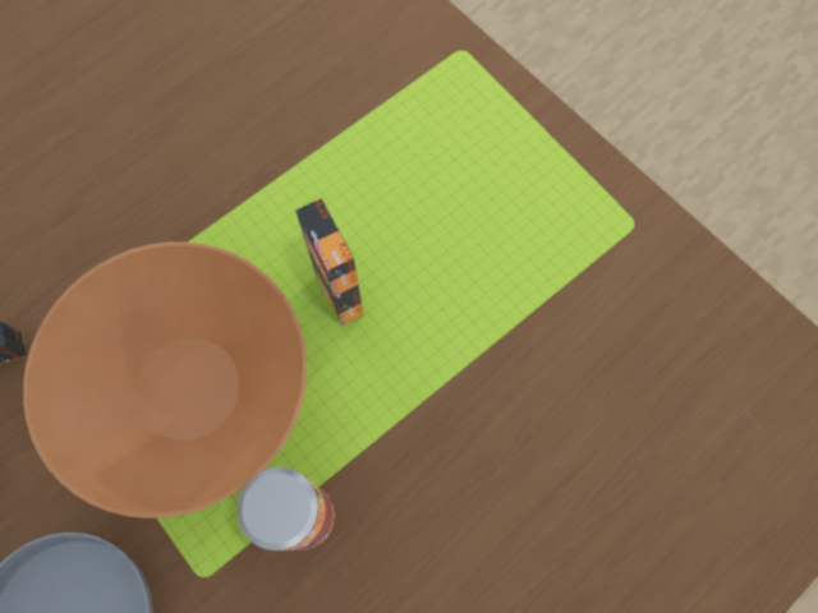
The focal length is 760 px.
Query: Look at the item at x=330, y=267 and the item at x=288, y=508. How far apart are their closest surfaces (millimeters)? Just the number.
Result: 139
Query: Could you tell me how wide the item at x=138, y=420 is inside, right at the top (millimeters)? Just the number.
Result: 214
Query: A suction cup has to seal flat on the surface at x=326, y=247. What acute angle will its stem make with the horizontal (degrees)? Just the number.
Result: 90
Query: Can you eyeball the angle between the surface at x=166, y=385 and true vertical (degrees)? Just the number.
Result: 90
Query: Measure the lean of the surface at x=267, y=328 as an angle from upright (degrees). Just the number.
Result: 46
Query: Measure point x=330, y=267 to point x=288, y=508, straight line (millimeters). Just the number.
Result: 168
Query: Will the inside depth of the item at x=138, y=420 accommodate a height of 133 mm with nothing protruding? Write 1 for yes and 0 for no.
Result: 0
